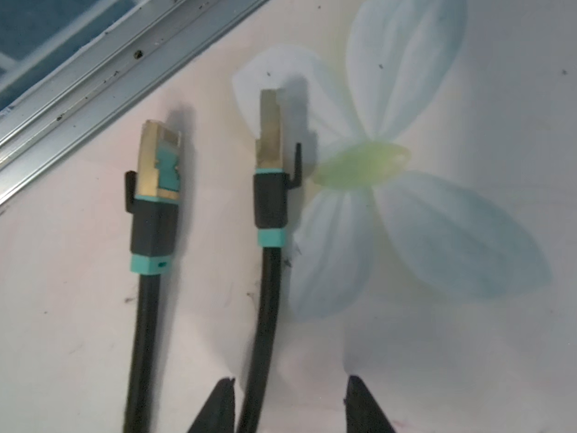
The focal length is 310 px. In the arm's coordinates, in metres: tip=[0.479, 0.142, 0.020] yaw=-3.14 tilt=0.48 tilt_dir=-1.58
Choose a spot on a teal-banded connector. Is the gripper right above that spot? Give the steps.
Teal-banded connector: at (152, 184)
Spot straight below the gripper: (285, 365)
Gap right in the picture ≈ -0.044 m
Gap up in the picture ≈ 0.057 m
Picture right, in the arm's axes = (cos(yaw), sin(yaw)) = (cos(-3.14), sin(-3.14)) = (-1.000, -0.002)
Picture up, in the arm's axes = (-sin(yaw), cos(yaw)) = (0.002, -1.000)
Move = gap right · picture right + gap up · picture up = -0.044 · (-1.000, -0.002) + 0.057 · (0.002, -1.000) = (0.044, -0.057) m
Goal = tip + move = (0.479, 0.142) + (0.044, -0.057) = (0.523, 0.085) m
Length of the move = √(0.044² + (-0.057)²) = 0.072 m
Lined up (within 0.02 m)? 0.072 ≥ 0.02, so no
